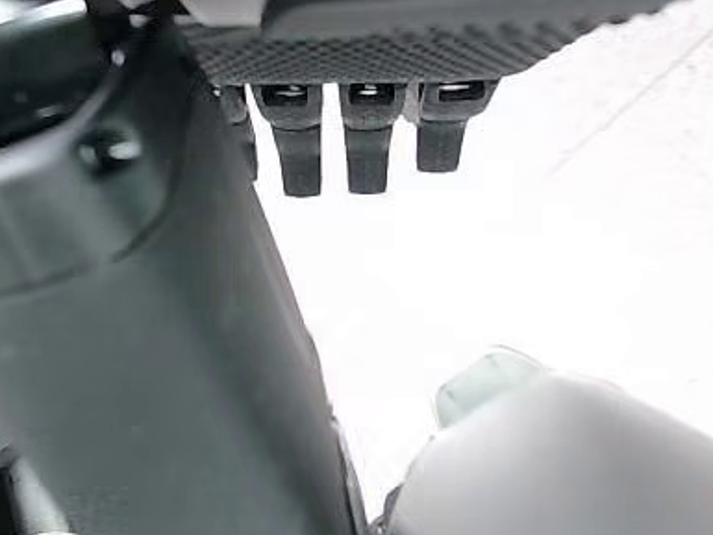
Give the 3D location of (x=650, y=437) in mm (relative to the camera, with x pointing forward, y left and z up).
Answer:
(167, -81, -47)

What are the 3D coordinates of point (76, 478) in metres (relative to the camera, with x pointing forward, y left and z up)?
(0.064, 0.033, -0.025)

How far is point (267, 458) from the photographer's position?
6.9 centimetres

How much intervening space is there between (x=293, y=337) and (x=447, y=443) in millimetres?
106

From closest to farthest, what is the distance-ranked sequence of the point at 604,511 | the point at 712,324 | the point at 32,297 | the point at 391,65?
1. the point at 32,297
2. the point at 391,65
3. the point at 604,511
4. the point at 712,324

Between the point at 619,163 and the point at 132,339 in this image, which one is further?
the point at 619,163

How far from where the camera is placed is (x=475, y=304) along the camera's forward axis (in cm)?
48.8

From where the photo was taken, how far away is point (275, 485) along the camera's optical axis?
2.82 inches

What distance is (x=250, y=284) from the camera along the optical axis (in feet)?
0.21

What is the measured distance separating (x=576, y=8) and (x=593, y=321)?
42.1 centimetres

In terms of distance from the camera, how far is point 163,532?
0.07 meters

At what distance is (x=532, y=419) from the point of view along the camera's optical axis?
171mm

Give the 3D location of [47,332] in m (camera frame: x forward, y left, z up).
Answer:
(0.053, 0.031, -0.006)

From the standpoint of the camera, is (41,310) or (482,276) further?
(482,276)

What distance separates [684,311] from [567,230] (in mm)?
100

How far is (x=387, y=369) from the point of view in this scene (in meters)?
0.50

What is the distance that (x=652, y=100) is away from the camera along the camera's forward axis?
484 mm

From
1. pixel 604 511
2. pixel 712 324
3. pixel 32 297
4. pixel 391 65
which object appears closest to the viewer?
pixel 32 297

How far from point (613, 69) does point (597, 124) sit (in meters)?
0.06

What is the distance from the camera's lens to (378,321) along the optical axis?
0.52 metres

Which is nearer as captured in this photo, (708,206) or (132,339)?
(132,339)

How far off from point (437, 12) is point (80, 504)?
73mm

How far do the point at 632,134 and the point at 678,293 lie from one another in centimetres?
13.8
